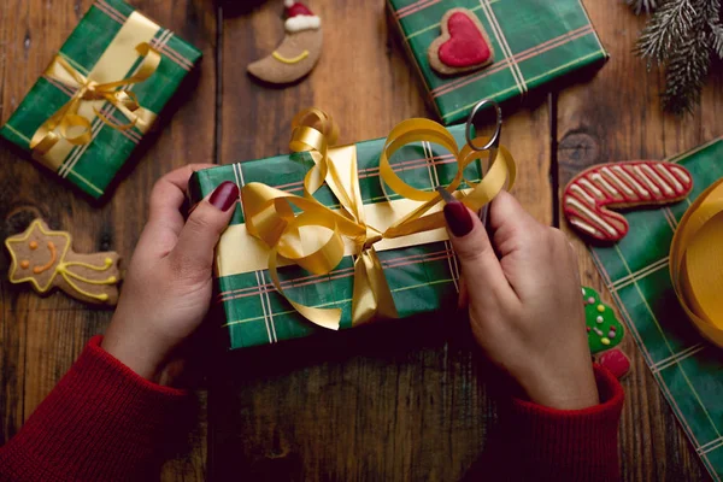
the gingerbread cookie at (621, 194)–the green gift box with gold bow at (346, 229) distance = 20.9 cm
viewer distance to the green gift box with gold bow at (346, 229) = 59.2 cm
distance camera to the gift box at (336, 288) = 60.1 cm
the point at (611, 239) observed depth = 67.2 cm
depth at the gingerbread cookie at (621, 194) = 67.2 cm
